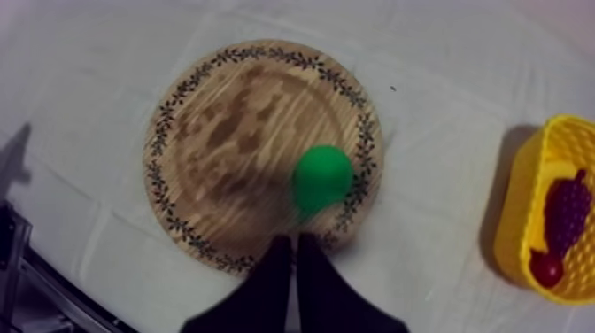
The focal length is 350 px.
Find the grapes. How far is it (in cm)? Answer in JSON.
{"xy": [567, 208], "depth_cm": 35.7}
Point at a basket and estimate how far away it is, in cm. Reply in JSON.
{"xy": [518, 208], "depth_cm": 32.8}
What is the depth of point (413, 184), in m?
0.41
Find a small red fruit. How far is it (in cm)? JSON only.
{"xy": [546, 267], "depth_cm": 35.1}
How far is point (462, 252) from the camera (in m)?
0.39
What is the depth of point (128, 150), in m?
0.42
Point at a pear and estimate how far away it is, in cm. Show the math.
Pixel: (320, 177)
Edge pixels: (292, 194), (350, 161)
Apparent size = sqrt((350 - 292)^2 + (194 - 161)^2) = 67 px
Actual size ≈ 7.2 cm
Depth = focal length * actual size / apparent size = 350 * 7.2 / 67 = 37.6 cm
